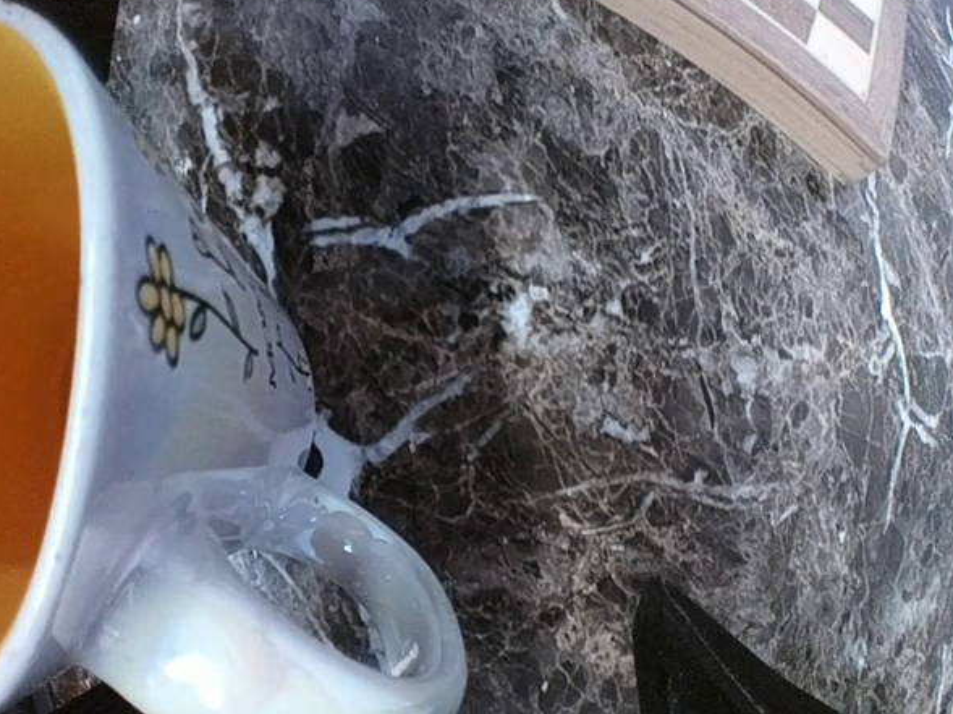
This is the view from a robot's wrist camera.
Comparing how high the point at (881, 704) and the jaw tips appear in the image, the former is lower.
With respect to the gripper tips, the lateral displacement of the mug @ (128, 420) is 2.6 centimetres to the left.
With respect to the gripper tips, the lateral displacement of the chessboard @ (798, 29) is 14.1 centimetres to the right.
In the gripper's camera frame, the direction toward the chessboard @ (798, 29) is up.
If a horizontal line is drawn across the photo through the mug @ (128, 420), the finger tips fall below it.
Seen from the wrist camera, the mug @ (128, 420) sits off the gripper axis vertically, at 6.4 centimetres up.
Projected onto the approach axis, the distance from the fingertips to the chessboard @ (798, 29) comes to 14.1 centimetres.
